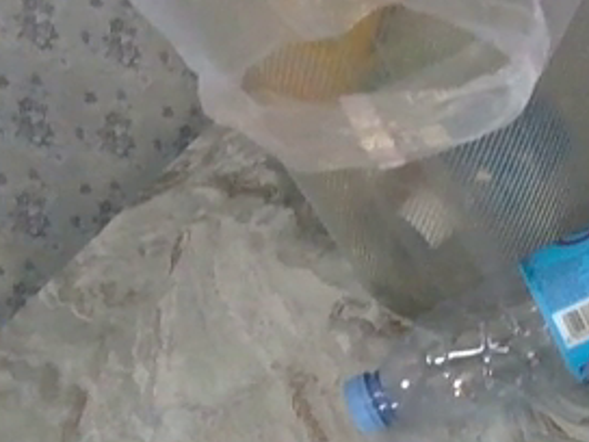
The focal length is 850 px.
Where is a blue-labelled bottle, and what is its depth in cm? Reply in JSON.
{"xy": [583, 308], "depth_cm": 40.3}
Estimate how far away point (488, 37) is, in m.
0.335
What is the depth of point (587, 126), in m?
0.417
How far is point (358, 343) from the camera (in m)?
0.543
